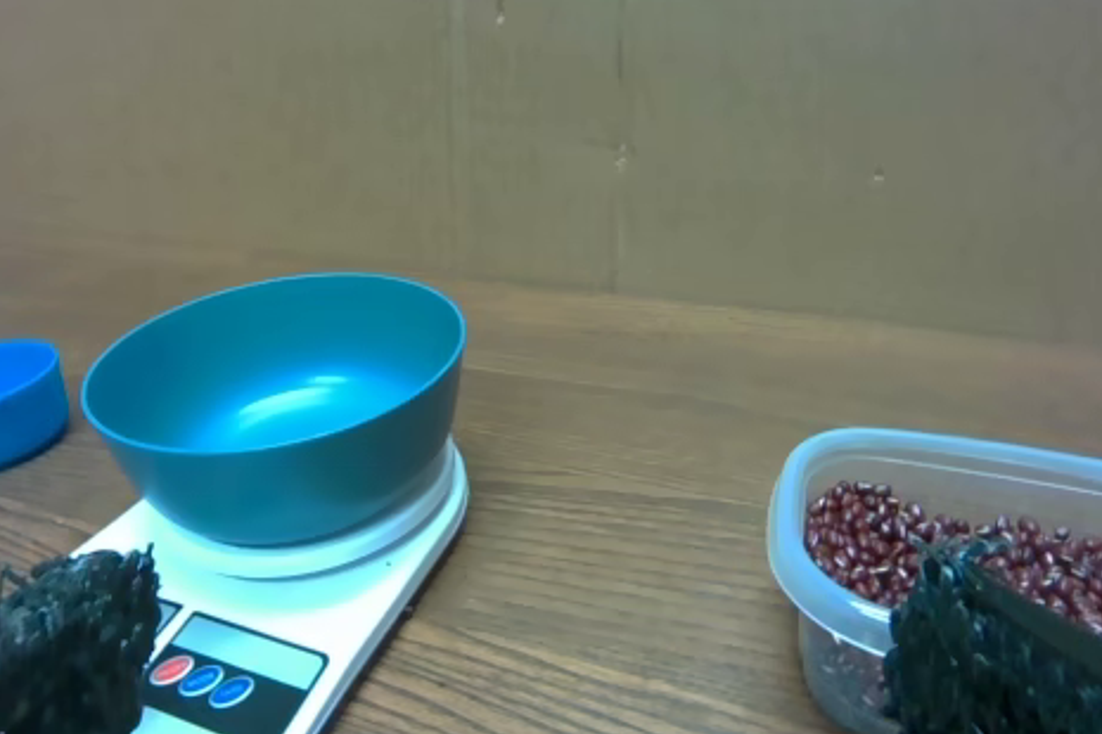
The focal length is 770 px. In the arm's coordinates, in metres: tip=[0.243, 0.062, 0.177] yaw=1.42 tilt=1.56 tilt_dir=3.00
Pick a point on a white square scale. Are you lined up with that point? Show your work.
White square scale: pixel (276, 623)
Going straight down, the gripper lands: below the image
Offset right in the image: about -0.109 m
Offset up in the image: about 0.152 m
Image right, in the arm's axes = (cos(yaw), sin(yaw)) = (cos(1.42), sin(1.42)) = (0.150, 0.989)
Image up, in the arm's axes = (-sin(yaw), cos(yaw)) = (-0.989, 0.150)
Move = offset right * image right + offset up * image up = -0.109 * (0.150, 0.989) + 0.152 * (-0.989, 0.150) = (-0.167, -0.085) m
New position = tip + move = (0.243, 0.062) + (-0.167, -0.085) = (0.076, -0.023) m
Distance to move = sqrt((-0.167)^2 + (-0.085)^2) = 0.187 m
Lined up (within 0.02 m)? 0.187 >= 0.02, so no
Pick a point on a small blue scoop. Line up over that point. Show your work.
Small blue scoop: pixel (8, 396)
Going straight down, the gripper lands: below the image
Offset right in the image: about -0.304 m
Offset up in the image: about 0.295 m
Image right, in the arm's axes = (cos(yaw), sin(yaw)) = (cos(1.42), sin(1.42)) = (0.150, 0.989)
Image up, in the arm's axes = (-sin(yaw), cos(yaw)) = (-0.989, 0.150)
Move = offset right * image right + offset up * image up = -0.304 * (0.150, 0.989) + 0.295 * (-0.989, 0.150) = (-0.337, -0.256) m
New position = tip + move = (0.243, 0.062) + (-0.337, -0.256) = (-0.094, -0.194) m
Distance to move = sqrt((-0.337)^2 + (-0.256)^2) = 0.423 m
Lined up before moving (within 0.02 m)? 0.423 >= 0.02, so no
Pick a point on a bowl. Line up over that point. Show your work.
Bowl: pixel (266, 401)
Going straight down, the gripper lands: below the image
Offset right in the image: about -0.153 m
Offset up in the image: about 0.286 m
Image right, in the arm's axes = (cos(yaw), sin(yaw)) = (cos(1.42), sin(1.42)) = (0.150, 0.989)
Image up, in the arm's axes = (-sin(yaw), cos(yaw)) = (-0.989, 0.150)
Move = offset right * image right + offset up * image up = -0.153 * (0.150, 0.989) + 0.286 * (-0.989, 0.150) = (-0.306, -0.108) m
New position = tip + move = (0.243, 0.062) + (-0.306, -0.108) = (-0.063, -0.046) m
Distance to move = sqrt((-0.306)^2 + (-0.108)^2) = 0.324 m
Lined up before moving (within 0.02 m)? 0.324 >= 0.02, so no
